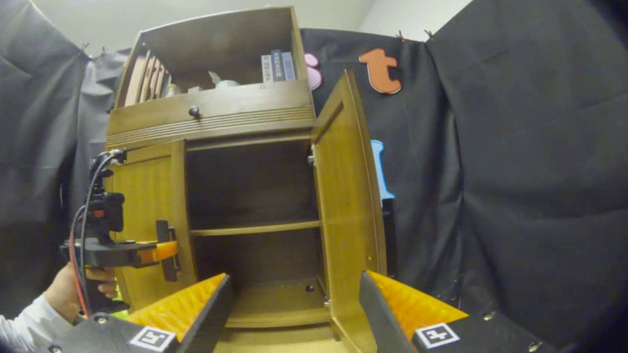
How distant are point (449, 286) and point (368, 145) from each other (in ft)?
3.19

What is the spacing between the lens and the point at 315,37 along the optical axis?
1.01m

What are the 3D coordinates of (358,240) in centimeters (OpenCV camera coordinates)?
(5.6, 9.1, 29.3)

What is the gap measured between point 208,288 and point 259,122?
42.4cm

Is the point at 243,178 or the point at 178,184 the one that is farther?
the point at 243,178

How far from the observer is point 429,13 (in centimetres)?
106.0

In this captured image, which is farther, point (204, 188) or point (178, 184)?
point (204, 188)

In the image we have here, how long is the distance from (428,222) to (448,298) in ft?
1.39

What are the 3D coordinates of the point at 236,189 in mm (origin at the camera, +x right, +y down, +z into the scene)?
(-261, 50, 791)

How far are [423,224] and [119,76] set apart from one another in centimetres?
151.0

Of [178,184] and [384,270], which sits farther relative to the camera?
[178,184]

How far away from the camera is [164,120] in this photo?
45.7 cm

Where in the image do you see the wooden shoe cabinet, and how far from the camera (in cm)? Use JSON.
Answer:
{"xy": [217, 116], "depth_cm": 47.7}

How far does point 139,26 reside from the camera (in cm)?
136.7

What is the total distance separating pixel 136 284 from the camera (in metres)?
0.40

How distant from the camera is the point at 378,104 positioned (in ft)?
3.14

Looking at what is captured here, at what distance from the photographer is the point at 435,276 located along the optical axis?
2.755 feet

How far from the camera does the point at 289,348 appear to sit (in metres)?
0.44
